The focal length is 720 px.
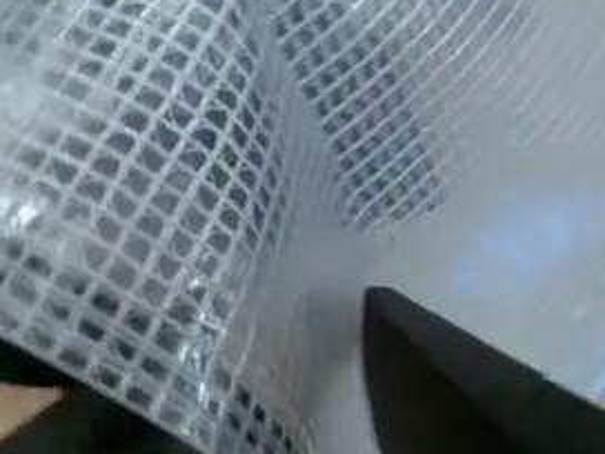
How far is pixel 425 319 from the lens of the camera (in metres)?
0.094

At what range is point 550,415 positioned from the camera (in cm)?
7.1

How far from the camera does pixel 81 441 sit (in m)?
0.061

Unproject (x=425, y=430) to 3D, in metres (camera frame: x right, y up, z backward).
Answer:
(0.014, -0.023, -0.085)

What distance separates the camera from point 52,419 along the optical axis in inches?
2.50

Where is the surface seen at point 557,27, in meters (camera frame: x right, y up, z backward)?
(0.061, 0.048, -0.179)

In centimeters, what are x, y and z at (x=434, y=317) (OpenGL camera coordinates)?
(1.7, -1.1, -9.6)

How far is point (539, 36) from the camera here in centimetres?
17.7

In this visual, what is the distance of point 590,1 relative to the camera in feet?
0.597

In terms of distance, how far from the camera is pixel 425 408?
0.084m

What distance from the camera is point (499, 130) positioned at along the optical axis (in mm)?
172

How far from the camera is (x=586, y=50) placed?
180 millimetres

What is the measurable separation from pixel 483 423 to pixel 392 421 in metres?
0.026
